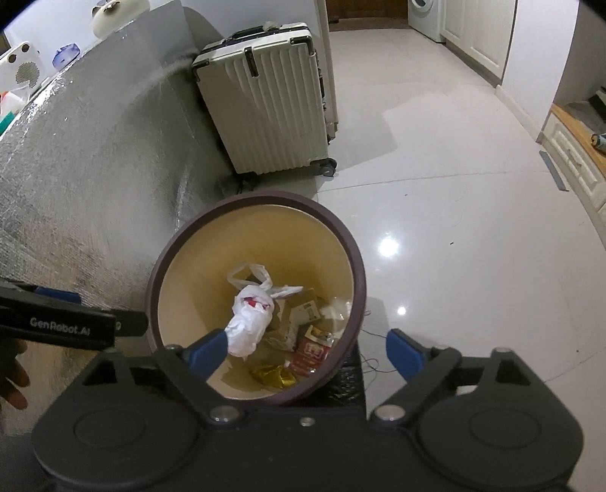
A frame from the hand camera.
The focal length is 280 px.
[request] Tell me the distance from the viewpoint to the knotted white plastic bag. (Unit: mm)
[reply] 347
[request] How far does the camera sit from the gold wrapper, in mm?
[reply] 451
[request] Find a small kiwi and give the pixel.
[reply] not visible
